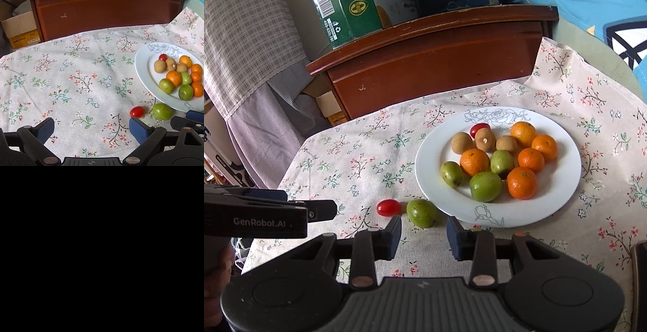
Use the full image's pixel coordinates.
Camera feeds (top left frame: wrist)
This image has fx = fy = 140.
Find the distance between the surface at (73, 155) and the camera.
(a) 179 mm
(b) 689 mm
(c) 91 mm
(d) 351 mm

(a)

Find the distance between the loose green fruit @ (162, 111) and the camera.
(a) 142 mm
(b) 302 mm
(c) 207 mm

(c)

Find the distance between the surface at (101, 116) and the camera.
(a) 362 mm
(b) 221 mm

(b)

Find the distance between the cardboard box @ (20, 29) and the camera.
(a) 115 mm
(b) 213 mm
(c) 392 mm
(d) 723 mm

(c)

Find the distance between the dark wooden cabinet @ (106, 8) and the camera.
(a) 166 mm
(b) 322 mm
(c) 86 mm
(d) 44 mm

(b)

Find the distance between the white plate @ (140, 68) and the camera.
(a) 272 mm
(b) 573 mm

(a)

